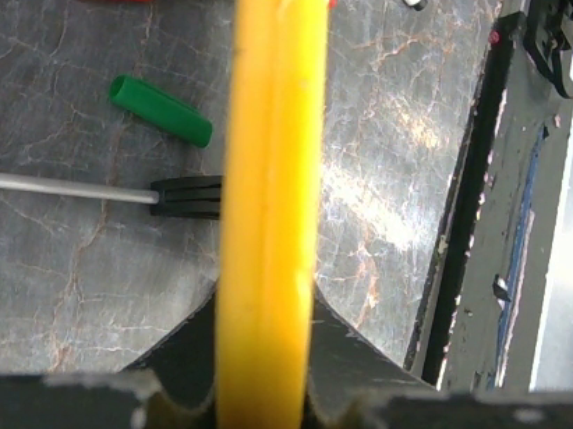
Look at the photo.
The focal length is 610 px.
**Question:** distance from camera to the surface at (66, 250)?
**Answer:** Approx. 20.4 cm

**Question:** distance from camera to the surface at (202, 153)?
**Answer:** Approx. 24.6 cm

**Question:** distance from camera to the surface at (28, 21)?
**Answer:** Approx. 19.7 cm

